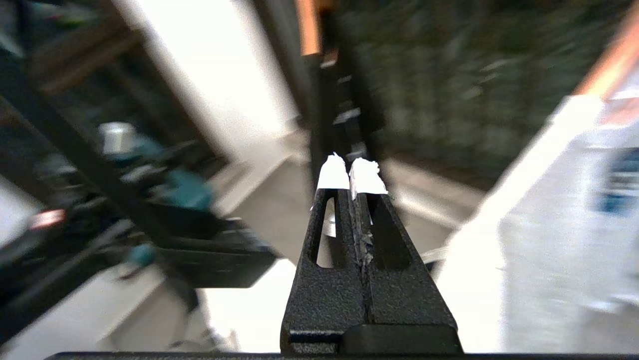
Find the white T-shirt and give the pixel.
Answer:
(549, 224)

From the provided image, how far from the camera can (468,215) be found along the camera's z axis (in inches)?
48.88

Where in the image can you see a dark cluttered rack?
(149, 200)

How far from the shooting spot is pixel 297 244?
1.71 m
